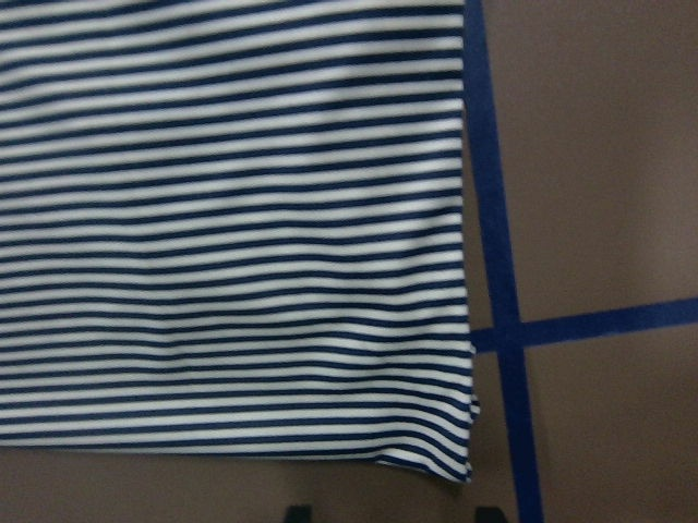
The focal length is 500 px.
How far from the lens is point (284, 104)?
17.7 cm

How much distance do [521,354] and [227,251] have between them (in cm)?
12.0

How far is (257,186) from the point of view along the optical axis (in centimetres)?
18.6

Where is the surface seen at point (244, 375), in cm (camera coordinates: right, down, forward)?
(-4.3, 4.7, 20.5)

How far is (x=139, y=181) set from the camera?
0.191m

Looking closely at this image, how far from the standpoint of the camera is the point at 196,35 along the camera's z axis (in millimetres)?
176

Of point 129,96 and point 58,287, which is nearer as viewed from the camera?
point 129,96

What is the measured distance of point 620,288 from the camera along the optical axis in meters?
0.186

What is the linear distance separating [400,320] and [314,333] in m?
0.034

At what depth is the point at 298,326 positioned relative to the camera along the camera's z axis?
0.198 metres

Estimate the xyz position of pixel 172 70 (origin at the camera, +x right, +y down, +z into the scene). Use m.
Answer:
(-0.063, -0.068, 0.180)

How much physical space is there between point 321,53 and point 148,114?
67mm

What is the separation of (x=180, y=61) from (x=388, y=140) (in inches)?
3.11

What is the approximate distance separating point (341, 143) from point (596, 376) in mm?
131

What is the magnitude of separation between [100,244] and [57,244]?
0.019 metres

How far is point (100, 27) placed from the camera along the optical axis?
0.178m

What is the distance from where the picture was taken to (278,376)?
20.4 cm

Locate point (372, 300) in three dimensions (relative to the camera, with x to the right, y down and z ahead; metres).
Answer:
(0.008, 0.015, 0.192)

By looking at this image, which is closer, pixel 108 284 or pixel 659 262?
pixel 659 262

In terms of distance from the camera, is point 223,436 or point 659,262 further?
point 223,436

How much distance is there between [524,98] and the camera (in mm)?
177
